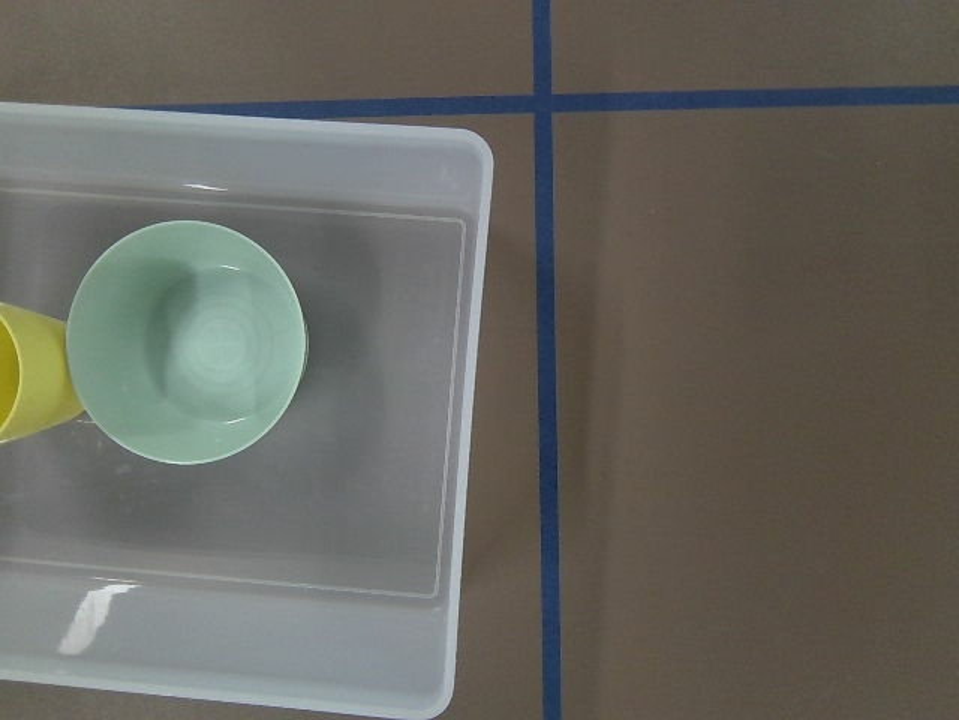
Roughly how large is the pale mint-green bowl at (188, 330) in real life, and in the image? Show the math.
Real span ~ 11.9 cm
Edges: (187, 221), (187, 464)
Apparent span = 464 - 221 = 243 px
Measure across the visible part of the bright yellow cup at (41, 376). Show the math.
Real span ~ 5.6 cm
Edges: (41, 315), (41, 429)
Apparent span = 429 - 315 = 114 px
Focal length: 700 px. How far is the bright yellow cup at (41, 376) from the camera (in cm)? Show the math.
Depth = focal length * real span / apparent span = 700 * 5.6 / 114 = 34.4 cm
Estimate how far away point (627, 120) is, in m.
0.381
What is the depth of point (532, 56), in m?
0.383
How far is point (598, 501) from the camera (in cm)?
37.9
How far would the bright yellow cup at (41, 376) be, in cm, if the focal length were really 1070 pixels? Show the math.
Depth = focal length * real span / apparent span = 1070 * 5.6 / 114 = 52.6 cm
